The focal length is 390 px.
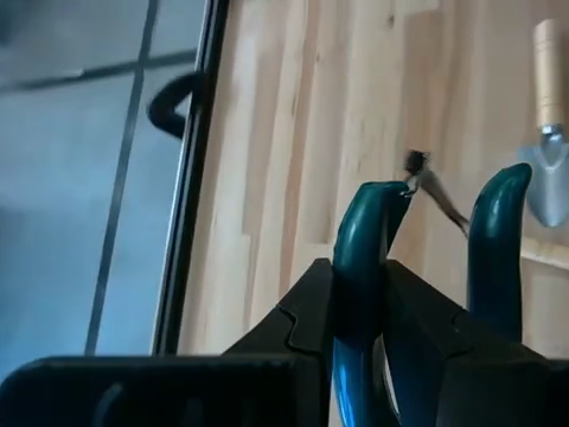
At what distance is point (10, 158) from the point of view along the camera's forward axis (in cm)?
267.7

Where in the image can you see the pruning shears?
(430,273)

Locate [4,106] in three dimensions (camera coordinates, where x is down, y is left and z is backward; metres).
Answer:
(-0.749, 1.948, -2.855)

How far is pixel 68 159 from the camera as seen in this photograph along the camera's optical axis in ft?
7.682

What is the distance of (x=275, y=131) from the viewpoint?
451mm

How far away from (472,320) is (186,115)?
0.495 meters

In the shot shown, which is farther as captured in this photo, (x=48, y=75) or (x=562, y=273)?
(x=48, y=75)

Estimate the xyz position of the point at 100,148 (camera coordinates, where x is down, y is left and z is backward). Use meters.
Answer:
(-0.356, 1.009, -2.210)

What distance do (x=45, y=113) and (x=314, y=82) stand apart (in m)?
2.675

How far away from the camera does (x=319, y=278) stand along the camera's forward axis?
91 millimetres

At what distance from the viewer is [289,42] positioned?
1.530ft

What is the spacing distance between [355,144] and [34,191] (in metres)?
2.595

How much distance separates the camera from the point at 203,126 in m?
0.500

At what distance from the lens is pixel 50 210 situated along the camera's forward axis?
2338 millimetres

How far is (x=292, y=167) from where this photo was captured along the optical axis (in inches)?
16.90

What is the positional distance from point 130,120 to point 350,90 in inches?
77.00

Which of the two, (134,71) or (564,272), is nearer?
(564,272)
